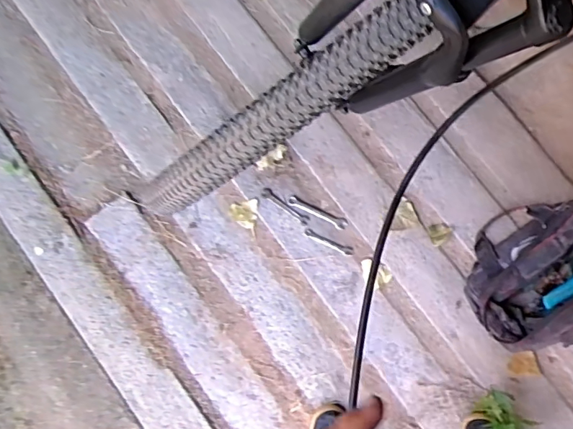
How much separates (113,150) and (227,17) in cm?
37.6

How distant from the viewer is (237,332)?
1.044 meters

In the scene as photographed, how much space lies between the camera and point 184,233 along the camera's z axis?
3.475ft

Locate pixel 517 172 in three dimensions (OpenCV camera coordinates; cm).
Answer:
(48.6, -8.9, 101.7)

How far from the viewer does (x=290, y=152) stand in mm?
1057

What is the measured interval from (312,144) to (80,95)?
0.501 m

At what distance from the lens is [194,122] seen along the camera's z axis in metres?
1.082

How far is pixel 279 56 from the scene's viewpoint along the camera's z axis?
108.9 cm

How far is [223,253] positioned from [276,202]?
152 mm

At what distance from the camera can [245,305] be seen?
41.06 inches

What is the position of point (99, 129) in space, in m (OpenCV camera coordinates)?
(-0.389, -0.177, 1.074)

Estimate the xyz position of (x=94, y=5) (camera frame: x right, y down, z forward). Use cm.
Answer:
(-40.9, -44.9, 110.1)

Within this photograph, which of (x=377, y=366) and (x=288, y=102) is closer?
(x=288, y=102)

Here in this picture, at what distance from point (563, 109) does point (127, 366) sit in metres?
1.072

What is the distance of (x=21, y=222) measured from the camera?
3.485ft

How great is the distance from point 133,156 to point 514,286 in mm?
822

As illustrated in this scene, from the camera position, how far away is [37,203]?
1.062 meters

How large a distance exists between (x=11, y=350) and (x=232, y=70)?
0.745 metres

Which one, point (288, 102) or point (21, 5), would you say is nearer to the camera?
point (288, 102)

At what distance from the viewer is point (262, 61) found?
108.4 cm
